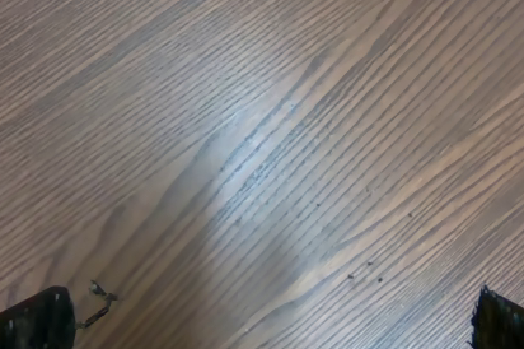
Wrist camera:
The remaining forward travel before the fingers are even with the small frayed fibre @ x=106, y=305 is 14 centimeters.
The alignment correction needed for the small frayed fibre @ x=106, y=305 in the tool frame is 12 centimeters to the left and 13 centimeters down.
